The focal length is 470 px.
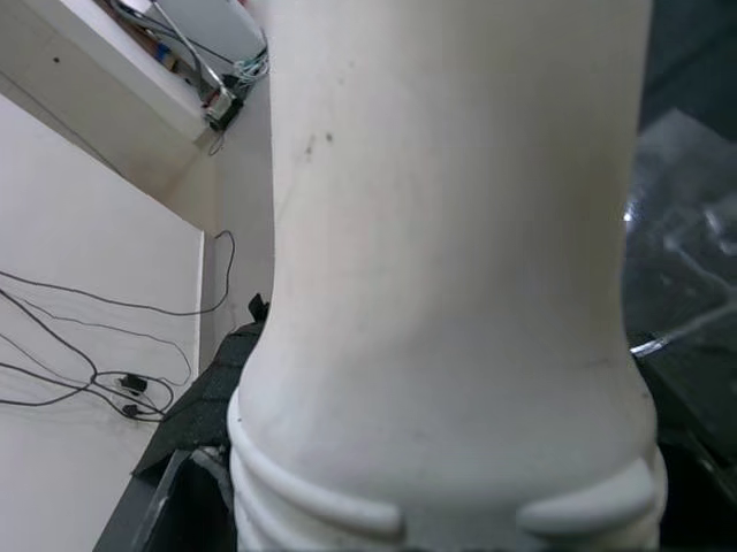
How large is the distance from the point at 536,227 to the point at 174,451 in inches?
2.26

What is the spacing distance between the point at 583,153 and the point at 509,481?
4.0 cm

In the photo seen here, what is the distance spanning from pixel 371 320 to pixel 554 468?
0.029 m

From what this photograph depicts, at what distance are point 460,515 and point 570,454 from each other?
0.053 ft

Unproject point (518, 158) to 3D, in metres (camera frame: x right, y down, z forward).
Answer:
(0.017, -0.014, 0.055)

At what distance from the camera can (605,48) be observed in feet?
0.181

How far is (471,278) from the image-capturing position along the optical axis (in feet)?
0.187

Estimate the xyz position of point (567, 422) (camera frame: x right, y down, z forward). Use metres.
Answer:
(0.025, 0.019, 0.060)

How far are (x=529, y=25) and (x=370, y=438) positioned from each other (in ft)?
0.168

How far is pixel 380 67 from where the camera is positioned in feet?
0.181

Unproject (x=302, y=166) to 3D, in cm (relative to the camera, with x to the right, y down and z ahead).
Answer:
(-0.9, -1.4, 6.0)

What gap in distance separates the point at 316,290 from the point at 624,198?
4.2cm

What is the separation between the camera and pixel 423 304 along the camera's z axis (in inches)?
2.26

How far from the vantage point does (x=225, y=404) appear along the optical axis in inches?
2.86

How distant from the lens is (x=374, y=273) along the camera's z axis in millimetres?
58

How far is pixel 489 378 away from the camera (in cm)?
5.8

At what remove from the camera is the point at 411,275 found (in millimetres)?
57

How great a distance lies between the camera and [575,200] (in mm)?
58
